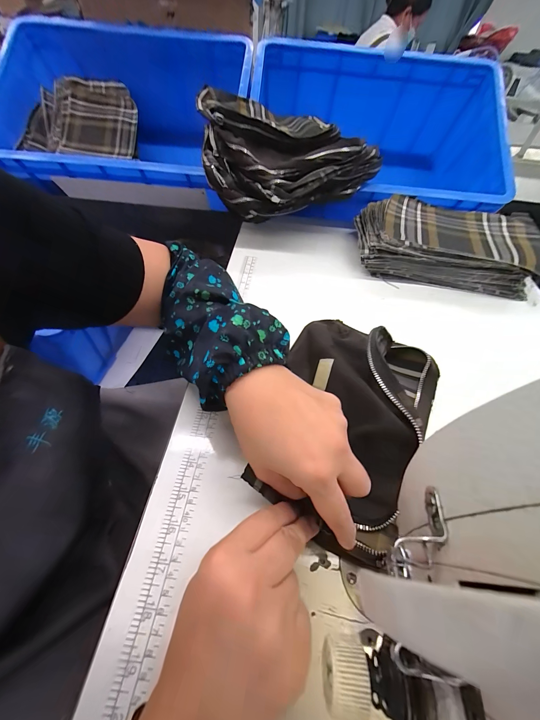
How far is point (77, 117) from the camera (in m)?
0.585
